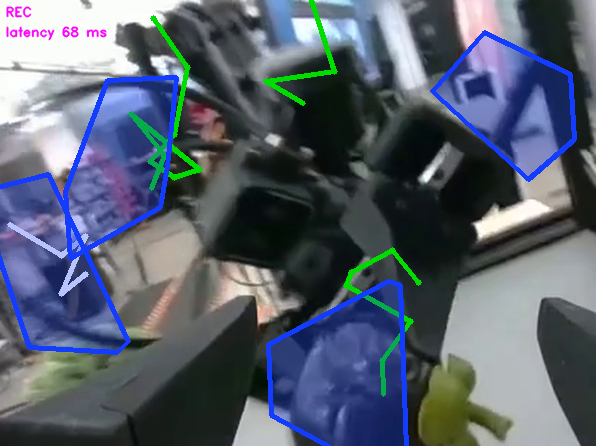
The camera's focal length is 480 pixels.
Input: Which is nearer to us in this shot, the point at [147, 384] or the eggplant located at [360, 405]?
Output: point at [147, 384]
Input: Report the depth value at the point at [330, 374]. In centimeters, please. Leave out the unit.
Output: 15
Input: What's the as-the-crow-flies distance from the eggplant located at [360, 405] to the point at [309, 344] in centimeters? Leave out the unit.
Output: 9
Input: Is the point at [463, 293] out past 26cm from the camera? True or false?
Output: true
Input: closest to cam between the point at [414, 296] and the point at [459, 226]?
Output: point at [414, 296]
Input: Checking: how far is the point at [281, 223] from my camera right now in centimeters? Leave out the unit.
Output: 24
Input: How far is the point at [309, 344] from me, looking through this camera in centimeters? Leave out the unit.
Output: 24
